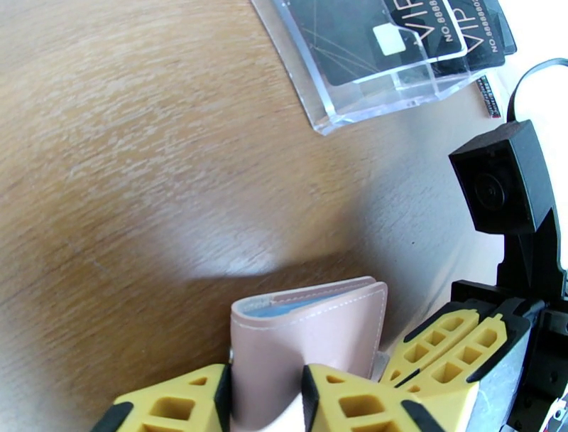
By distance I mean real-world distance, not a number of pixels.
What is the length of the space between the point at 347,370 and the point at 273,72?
0.112 meters

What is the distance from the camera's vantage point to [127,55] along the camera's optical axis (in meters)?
0.066

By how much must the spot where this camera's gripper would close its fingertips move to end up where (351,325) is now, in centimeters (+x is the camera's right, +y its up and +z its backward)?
(2.5, 1.3, -0.7)

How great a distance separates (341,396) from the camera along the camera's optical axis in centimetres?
6.6

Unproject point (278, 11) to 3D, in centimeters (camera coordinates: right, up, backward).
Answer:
(0.2, 7.8, -8.8)

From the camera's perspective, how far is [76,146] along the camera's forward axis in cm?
6.2

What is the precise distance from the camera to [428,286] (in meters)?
0.175

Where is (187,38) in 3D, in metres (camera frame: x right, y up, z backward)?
(-0.026, 0.056, -0.075)

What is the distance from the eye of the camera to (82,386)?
6.5 centimetres

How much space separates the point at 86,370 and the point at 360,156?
0.129 m

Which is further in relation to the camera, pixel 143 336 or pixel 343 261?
pixel 343 261

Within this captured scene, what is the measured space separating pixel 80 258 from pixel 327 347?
7.9cm

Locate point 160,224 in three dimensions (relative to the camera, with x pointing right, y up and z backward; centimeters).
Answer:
(-3.0, 0.0, -7.8)

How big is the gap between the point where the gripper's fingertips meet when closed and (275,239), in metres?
0.044

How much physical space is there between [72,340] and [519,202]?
0.536 ft

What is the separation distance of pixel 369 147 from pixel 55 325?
0.446ft

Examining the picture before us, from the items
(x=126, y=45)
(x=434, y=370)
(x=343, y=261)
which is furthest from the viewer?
(x=343, y=261)

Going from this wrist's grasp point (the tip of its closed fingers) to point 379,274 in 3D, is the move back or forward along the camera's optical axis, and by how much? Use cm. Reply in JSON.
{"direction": "forward", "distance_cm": 4.7}

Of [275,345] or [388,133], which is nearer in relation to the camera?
[275,345]

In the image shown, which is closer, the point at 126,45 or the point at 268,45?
the point at 126,45

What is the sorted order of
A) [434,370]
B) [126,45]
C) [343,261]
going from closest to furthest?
1. [126,45]
2. [434,370]
3. [343,261]

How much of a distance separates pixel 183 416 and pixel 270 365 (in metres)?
0.030

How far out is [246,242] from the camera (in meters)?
0.094

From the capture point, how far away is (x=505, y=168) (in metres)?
0.090

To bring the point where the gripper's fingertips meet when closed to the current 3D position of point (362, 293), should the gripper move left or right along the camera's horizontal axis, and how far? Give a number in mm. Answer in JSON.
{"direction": "right", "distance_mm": 29}

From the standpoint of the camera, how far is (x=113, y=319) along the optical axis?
0.071 metres

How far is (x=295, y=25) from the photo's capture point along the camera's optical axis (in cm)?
9.0
